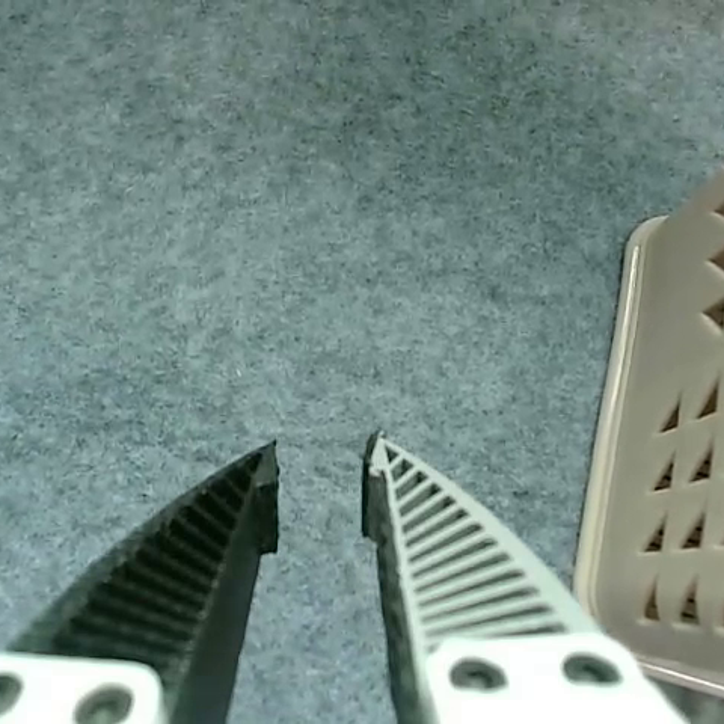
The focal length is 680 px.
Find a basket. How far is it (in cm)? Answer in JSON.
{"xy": [687, 566], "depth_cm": 14.6}
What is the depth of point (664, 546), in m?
0.157
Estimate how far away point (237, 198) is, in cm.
22.3
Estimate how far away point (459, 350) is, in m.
0.212
